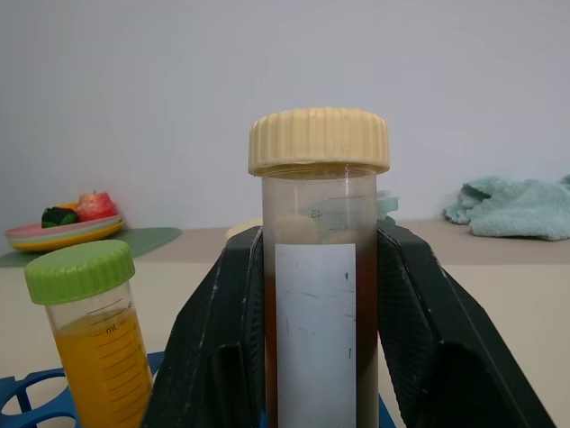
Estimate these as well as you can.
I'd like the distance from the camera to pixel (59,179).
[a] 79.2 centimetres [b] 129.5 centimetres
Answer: [a] 79.2 centimetres
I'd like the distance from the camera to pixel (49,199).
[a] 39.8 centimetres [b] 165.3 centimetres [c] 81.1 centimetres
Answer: [c] 81.1 centimetres
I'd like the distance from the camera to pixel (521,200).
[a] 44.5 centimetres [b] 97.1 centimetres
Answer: [a] 44.5 centimetres
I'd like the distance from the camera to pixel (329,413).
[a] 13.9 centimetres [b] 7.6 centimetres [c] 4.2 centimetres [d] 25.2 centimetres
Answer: [b] 7.6 centimetres
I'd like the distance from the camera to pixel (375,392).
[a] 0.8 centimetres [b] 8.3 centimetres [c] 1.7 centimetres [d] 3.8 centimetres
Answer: [b] 8.3 centimetres
